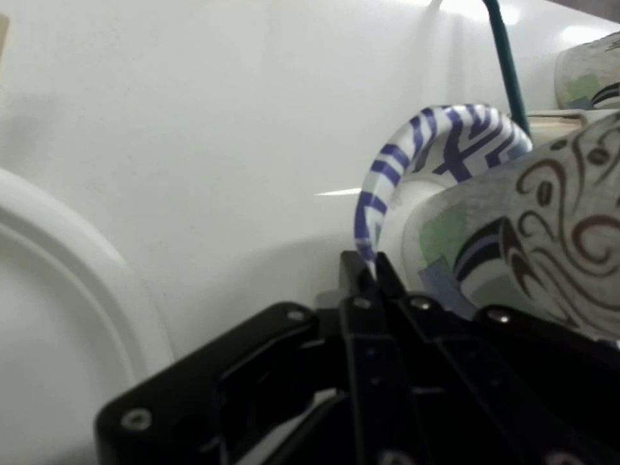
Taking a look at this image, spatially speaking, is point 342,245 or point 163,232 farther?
point 342,245

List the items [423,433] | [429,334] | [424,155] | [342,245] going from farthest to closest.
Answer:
[342,245], [424,155], [429,334], [423,433]

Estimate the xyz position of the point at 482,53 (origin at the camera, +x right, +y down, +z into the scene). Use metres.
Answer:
(0.130, -0.137, 0.373)

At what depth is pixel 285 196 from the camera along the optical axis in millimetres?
250

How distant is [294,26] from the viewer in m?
0.251

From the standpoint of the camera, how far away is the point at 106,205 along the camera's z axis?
0.190 metres

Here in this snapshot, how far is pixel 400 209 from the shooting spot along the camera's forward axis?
0.217m

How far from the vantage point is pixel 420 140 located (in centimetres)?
17.6

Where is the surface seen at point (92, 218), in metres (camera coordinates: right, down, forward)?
(-0.088, -0.006, 0.186)

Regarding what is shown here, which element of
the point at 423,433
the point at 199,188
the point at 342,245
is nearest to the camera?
the point at 423,433

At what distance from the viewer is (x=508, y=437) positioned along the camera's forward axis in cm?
7.6

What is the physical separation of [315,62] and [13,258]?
180 mm

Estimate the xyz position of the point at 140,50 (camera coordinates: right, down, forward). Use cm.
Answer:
(-7.2, -7.8, 19.7)

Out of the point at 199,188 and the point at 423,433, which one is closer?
the point at 423,433

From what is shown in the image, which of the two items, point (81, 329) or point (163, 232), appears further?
point (163, 232)

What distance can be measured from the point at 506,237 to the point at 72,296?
15.7 centimetres

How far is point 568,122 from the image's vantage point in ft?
1.063

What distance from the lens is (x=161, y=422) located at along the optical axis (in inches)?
3.26

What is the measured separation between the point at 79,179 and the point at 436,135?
0.141 m

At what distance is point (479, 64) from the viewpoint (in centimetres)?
37.0

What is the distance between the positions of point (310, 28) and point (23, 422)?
0.750 feet

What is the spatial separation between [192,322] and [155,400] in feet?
0.434

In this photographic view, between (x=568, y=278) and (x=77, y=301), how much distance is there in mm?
167
